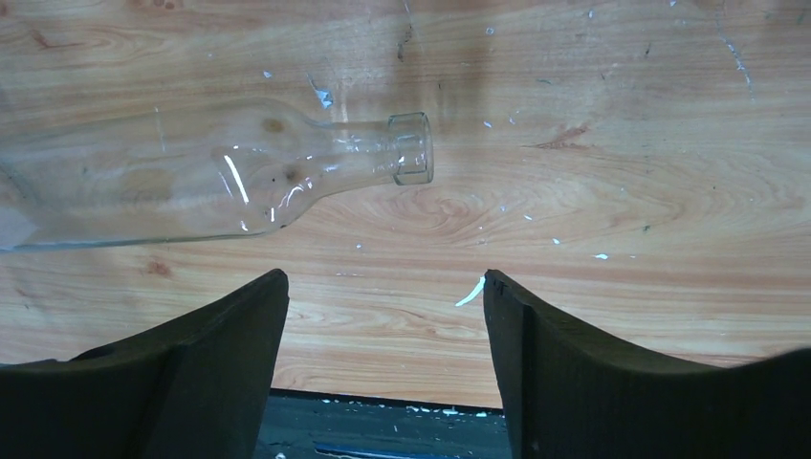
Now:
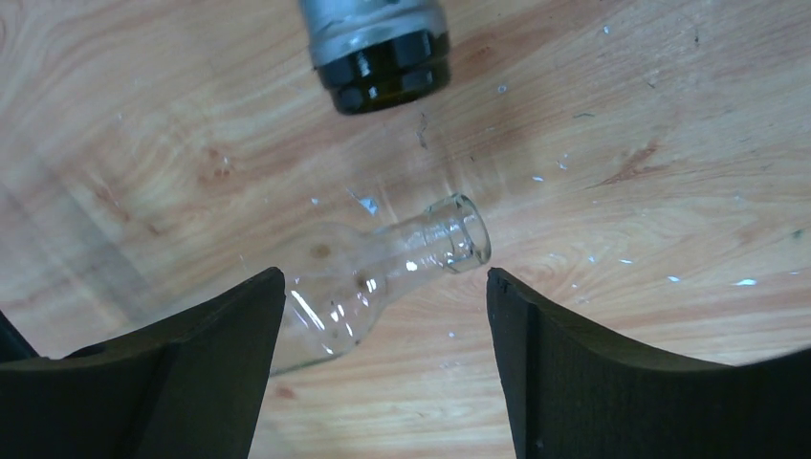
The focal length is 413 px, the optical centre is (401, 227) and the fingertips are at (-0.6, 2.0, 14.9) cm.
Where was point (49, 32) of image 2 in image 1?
out of view
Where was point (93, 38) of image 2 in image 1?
out of view
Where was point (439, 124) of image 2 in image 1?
[422, 42]
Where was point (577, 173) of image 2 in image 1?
[520, 130]
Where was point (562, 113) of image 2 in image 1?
[529, 73]
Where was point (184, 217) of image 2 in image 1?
[93, 38]
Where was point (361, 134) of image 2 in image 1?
[343, 22]
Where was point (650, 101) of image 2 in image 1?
[597, 90]
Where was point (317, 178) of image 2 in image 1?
[278, 51]
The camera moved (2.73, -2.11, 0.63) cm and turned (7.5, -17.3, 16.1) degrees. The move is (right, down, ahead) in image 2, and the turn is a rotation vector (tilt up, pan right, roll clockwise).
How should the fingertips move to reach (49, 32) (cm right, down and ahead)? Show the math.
Match in image 1: out of view, so can't triangulate
Depth ≈ 20.3 cm
Right of the camera ≈ -17.5 cm
Down from the camera ≈ -9.7 cm
Offset = (right, down, depth) − fingertips = (-17.5, -9.7, 20.3) − (-0.6, 2.0, 14.9) = (-16.9, -11.7, 5.4) cm
Between the fingers? no
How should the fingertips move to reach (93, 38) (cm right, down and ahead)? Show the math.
Match in image 1: out of view, so can't triangulate
Depth ≈ 19.8 cm
Right of the camera ≈ -15.0 cm
Down from the camera ≈ -9.2 cm
Offset = (right, down, depth) − fingertips = (-15.0, -9.2, 19.8) − (-0.6, 2.0, 14.9) = (-14.4, -11.2, 4.9) cm
Between the fingers? no
